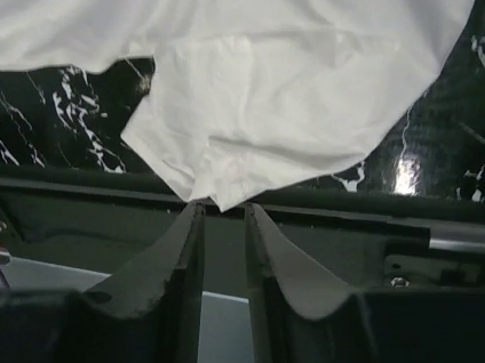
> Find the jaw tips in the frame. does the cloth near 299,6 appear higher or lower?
Higher.
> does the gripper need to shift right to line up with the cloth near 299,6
Yes
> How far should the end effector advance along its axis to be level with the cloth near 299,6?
149 millimeters forward.
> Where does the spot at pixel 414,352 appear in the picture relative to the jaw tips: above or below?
Below.
